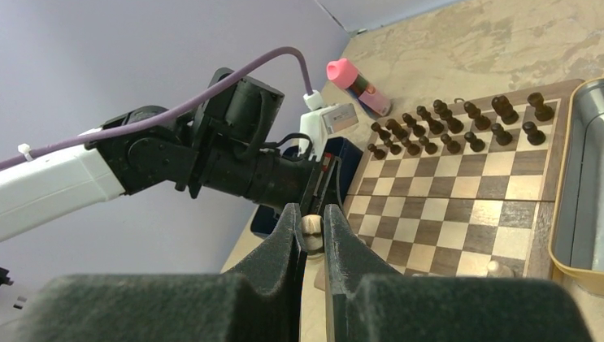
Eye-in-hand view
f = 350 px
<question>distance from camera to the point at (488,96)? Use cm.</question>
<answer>Around 42.7 cm.</answer>
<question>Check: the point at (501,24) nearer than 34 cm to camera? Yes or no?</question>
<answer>No.</answer>
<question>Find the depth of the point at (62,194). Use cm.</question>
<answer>Around 31.1 cm.</answer>
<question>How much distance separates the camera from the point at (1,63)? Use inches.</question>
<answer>Around 23.1 in.</answer>
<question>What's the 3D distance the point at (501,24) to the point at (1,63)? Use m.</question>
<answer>Around 0.787 m.</answer>
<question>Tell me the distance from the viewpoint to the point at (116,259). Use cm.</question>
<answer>Around 69.6 cm.</answer>
